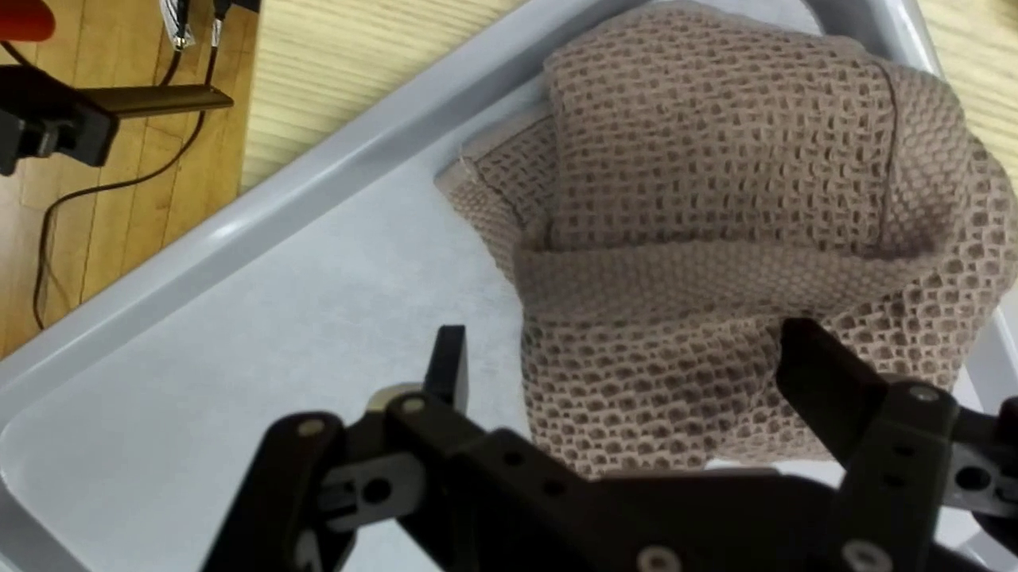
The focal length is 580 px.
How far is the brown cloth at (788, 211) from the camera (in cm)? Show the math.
Real size ≈ 12.5 cm
Edge pixels: (524, 311), (976, 140)
Apparent size = √((976 - 524)² + (311 - 140)²) = 483 px
Distance from the camera = focal length · real size / apparent size = 580 · 12.5 / 483 = 15.0 cm
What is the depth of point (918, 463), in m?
0.086
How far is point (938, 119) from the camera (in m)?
0.145
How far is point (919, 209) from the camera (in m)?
0.148
